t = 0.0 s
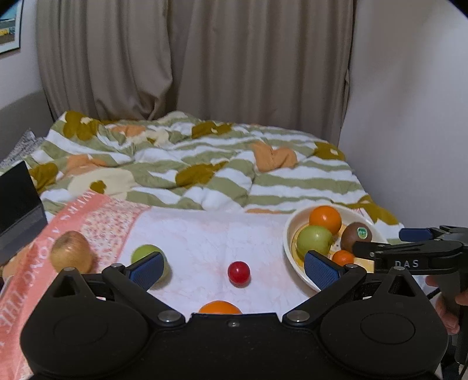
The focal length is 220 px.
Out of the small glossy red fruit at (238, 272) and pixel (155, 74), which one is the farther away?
Pixel (155, 74).
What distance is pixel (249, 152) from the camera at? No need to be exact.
About 88 centimetres.
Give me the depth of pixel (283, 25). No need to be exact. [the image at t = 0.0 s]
About 96 centimetres.
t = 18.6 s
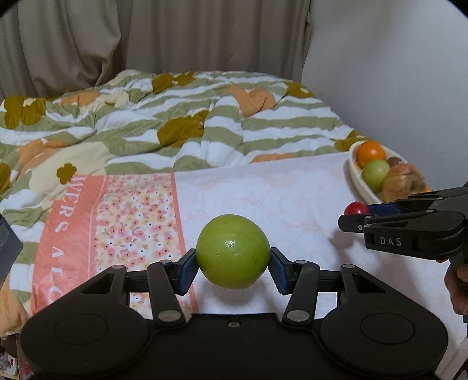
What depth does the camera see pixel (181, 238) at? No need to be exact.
About 24 centimetres.
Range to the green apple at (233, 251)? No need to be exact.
About 12 centimetres.
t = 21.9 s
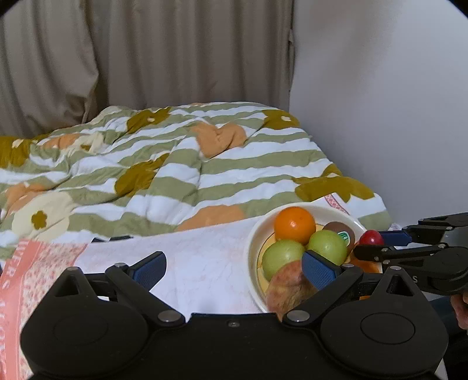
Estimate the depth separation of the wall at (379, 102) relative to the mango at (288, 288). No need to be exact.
About 44 centimetres.
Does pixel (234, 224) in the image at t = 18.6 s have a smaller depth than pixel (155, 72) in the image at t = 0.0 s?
Yes.
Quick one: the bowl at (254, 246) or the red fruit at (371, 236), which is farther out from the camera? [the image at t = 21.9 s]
The bowl.
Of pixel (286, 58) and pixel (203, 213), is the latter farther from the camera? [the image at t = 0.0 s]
No.
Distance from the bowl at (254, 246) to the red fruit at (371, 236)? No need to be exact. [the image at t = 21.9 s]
About 15 centimetres.
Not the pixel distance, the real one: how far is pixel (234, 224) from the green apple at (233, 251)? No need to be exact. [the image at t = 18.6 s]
About 2 centimetres.
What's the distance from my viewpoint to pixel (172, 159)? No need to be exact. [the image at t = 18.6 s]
About 58 centimetres.
